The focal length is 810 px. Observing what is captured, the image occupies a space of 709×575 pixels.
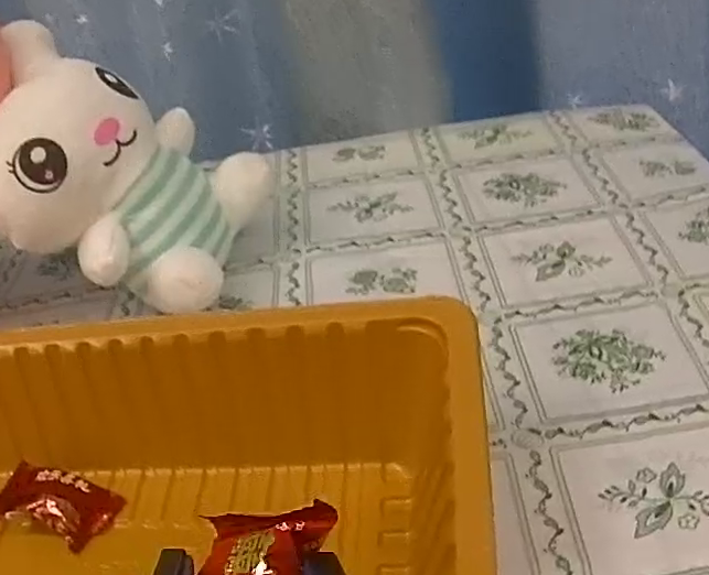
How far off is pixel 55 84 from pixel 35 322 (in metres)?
0.146

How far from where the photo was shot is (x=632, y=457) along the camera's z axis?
323mm

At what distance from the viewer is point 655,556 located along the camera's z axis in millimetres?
282

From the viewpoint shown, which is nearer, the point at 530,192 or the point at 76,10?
the point at 530,192

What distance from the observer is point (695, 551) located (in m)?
0.280

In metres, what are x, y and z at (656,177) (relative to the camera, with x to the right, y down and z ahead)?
(0.194, -0.073, 0.503)

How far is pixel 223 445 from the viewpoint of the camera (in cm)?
33.8

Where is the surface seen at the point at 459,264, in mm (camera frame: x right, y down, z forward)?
(58, -13, 453)

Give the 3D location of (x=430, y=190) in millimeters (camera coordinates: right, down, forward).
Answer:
(50, -63, 533)

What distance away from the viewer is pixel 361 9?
1.857 feet

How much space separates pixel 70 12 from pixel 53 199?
1.134ft

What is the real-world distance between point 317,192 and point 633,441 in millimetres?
287

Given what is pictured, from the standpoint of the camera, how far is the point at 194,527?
319mm

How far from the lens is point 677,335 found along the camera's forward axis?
37.9cm

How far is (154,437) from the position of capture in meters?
0.339

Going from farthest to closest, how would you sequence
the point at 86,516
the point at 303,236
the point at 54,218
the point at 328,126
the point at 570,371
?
the point at 328,126, the point at 303,236, the point at 54,218, the point at 570,371, the point at 86,516

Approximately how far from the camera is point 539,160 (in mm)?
546

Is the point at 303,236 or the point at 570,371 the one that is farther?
the point at 303,236

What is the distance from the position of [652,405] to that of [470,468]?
0.448 ft

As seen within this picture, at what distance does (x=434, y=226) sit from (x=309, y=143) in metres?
0.205

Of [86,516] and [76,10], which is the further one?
[76,10]

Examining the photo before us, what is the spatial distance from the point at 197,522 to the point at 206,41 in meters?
0.481

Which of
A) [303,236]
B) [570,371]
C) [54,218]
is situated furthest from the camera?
[303,236]
